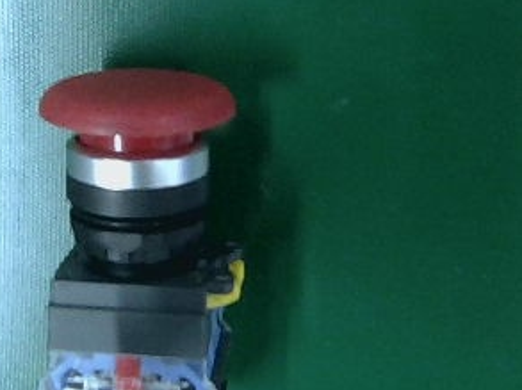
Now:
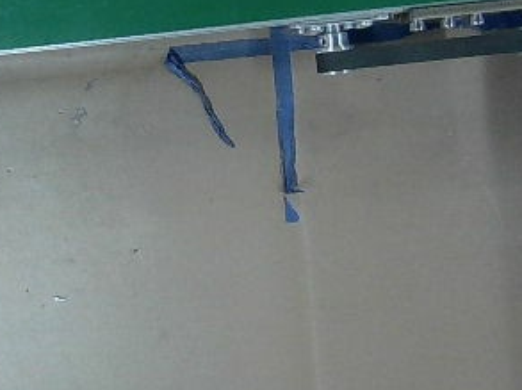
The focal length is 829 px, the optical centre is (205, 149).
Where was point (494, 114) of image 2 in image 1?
out of view
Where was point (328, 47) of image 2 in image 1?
out of view
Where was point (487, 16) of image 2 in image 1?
out of view
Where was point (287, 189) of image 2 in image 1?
out of view
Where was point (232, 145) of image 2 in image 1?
out of view
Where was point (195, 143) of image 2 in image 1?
out of view
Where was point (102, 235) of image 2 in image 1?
out of view
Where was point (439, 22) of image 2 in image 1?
out of view
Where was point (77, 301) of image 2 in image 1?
out of view
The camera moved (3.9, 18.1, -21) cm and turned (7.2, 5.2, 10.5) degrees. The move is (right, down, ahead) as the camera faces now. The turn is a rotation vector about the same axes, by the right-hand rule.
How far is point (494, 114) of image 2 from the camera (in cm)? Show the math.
Match in image 1: out of view, so can't triangulate
Depth ~ 46.8 cm
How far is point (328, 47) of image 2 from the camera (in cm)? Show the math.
Match in image 1: out of view, so can't triangulate
Depth ~ 42.2 cm
